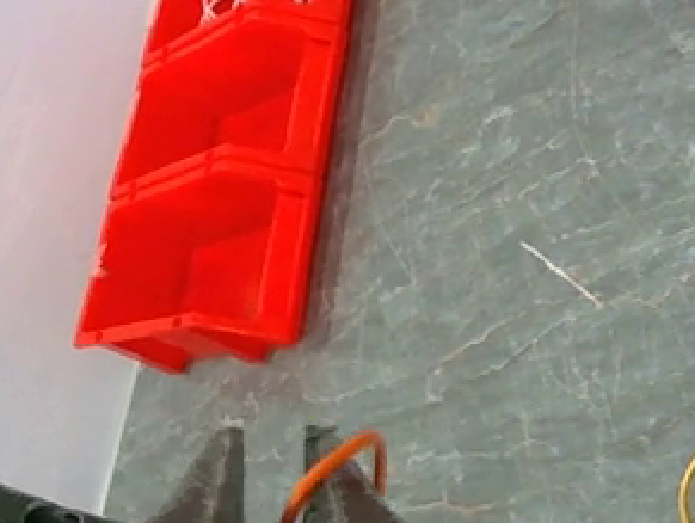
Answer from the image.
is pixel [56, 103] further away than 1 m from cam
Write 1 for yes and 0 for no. 0
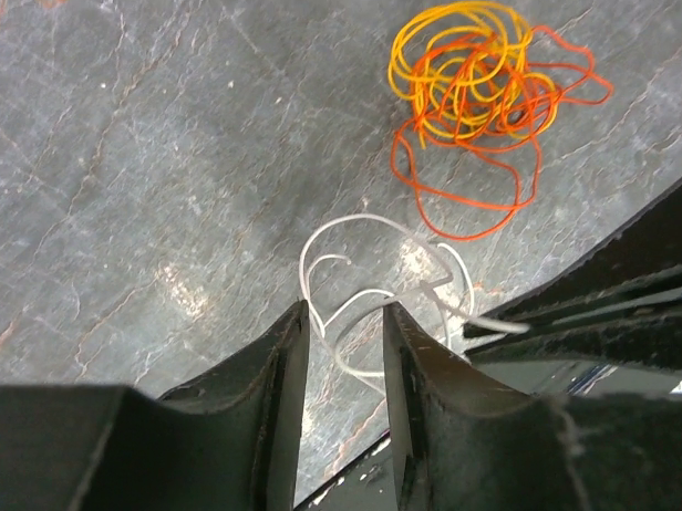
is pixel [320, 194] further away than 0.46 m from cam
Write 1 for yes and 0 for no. 0
